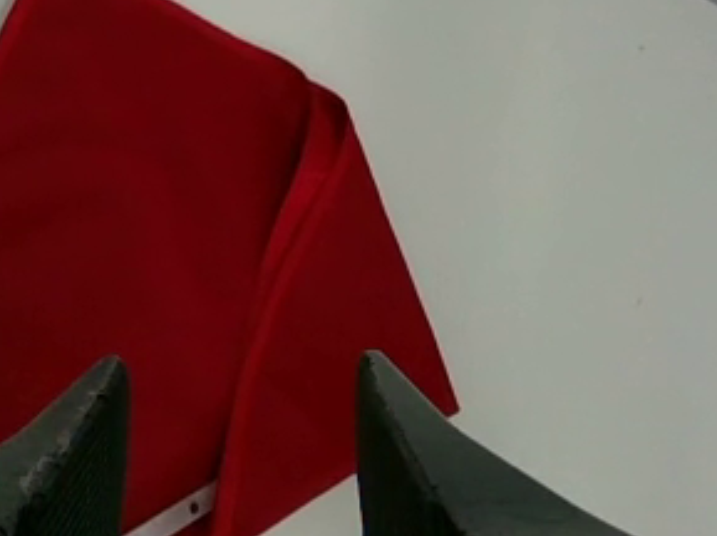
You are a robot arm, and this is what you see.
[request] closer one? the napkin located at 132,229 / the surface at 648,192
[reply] The napkin located at 132,229, I think.
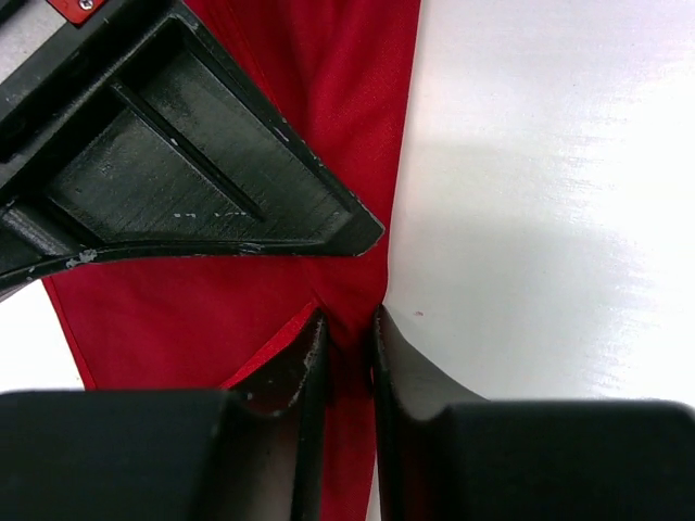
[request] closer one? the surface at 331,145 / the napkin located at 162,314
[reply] The surface at 331,145, I think.
